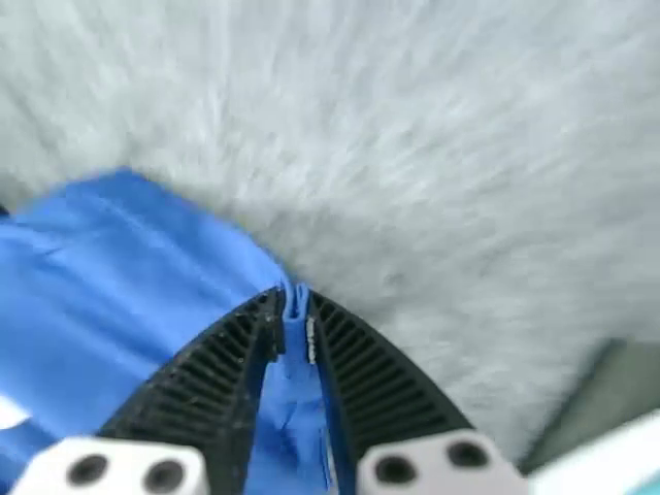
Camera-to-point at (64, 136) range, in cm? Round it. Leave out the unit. 15
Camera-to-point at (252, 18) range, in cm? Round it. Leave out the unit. 14
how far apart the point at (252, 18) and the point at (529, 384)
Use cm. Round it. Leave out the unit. 17
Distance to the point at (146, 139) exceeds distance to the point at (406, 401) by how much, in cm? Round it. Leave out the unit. 6
